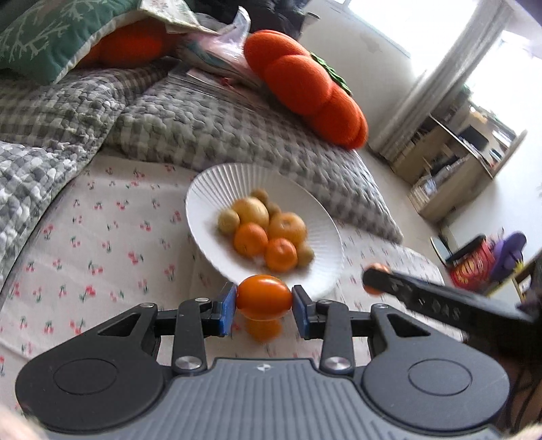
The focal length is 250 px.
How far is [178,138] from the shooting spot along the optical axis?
331mm

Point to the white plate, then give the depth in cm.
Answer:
(210, 190), 30.7 cm

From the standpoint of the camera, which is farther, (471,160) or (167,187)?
(471,160)

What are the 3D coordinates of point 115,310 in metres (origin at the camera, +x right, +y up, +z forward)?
(-0.139, -0.074, 0.199)

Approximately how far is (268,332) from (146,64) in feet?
1.886

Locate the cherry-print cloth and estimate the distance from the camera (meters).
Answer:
(102, 244), 0.233 meters

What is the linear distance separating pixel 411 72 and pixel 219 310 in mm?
2644

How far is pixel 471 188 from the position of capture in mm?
1569

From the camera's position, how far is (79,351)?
0.054 meters

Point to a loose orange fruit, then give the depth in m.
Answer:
[263, 329], 0.236 m

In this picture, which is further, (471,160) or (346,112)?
(471,160)

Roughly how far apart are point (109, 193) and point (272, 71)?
345 mm

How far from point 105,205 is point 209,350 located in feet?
0.677

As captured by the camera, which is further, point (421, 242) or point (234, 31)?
point (421, 242)

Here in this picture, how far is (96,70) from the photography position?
0.321 meters

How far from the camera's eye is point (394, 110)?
1.919 meters

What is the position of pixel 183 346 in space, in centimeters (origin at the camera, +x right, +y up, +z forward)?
(-2.4, -3.4, 6.7)

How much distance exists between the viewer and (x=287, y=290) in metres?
0.143

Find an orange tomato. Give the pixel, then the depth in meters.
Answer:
[263, 301], 0.137 meters

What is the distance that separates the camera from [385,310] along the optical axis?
0.087 metres

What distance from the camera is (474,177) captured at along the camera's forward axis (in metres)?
1.485
